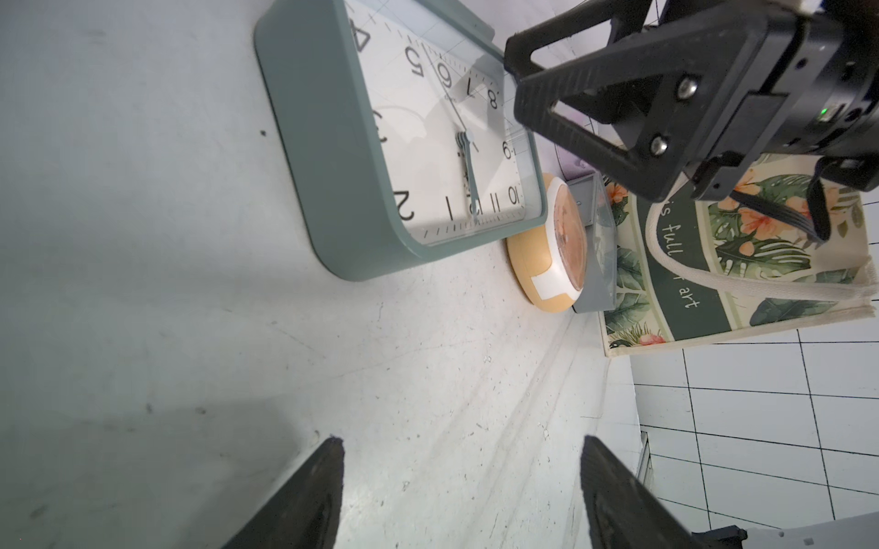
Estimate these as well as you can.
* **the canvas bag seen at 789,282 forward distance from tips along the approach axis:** 7.8in
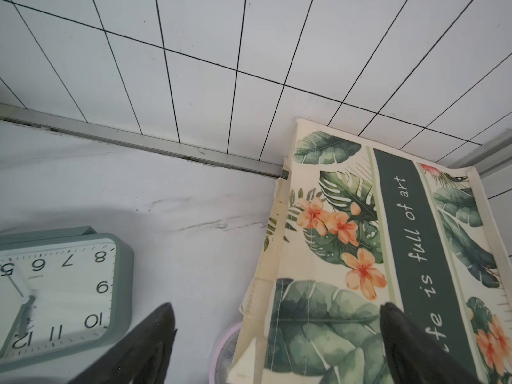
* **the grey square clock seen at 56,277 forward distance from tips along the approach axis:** 3.2in
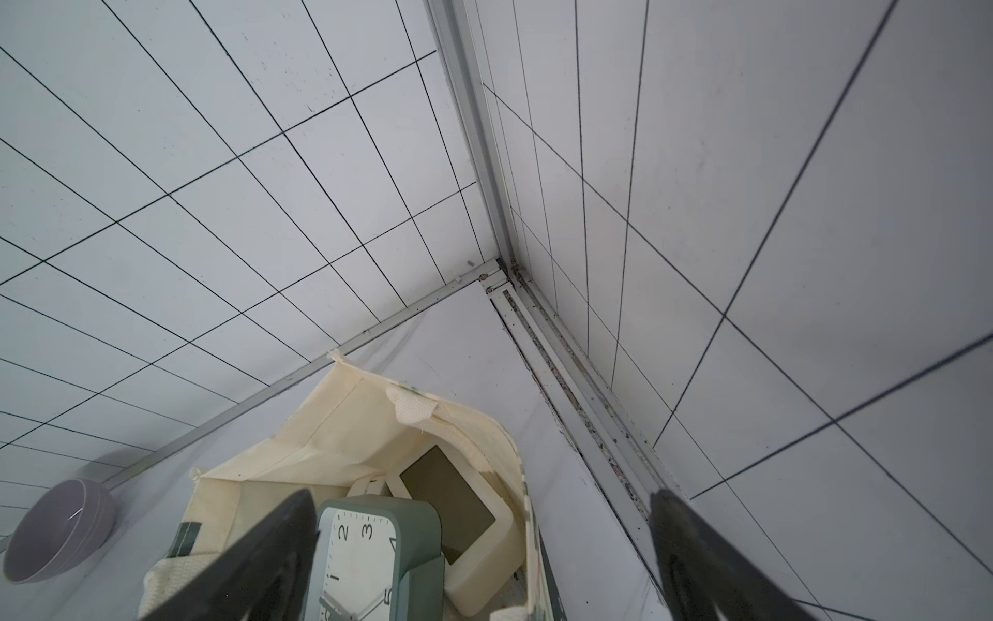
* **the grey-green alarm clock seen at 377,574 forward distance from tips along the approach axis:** 2.9in
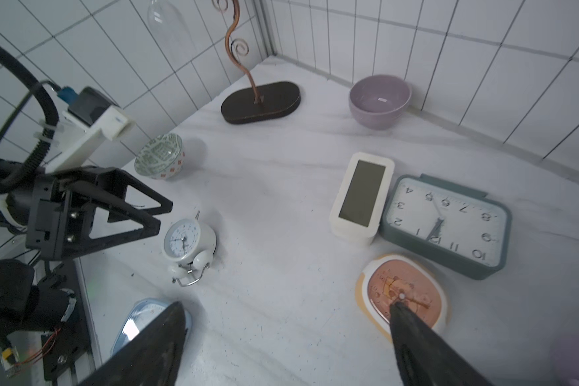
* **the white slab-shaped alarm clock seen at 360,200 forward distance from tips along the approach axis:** 9.6in
